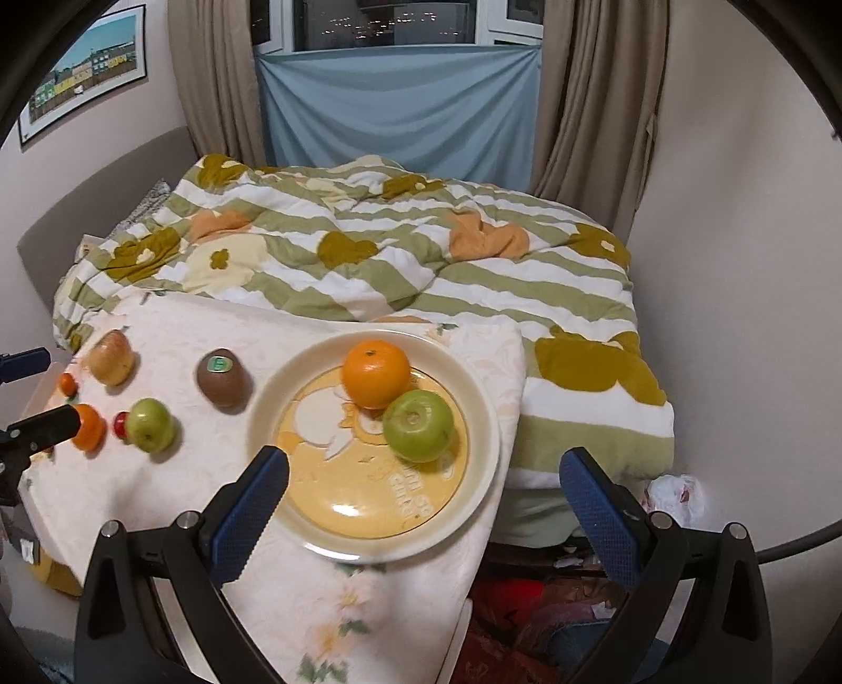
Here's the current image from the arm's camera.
- How is the green apple positioned relative to the camera? Give its x, y, z in centimeters, where the axes are x right, y down, z forward.
= (-0.2, 4.4, 21.5)
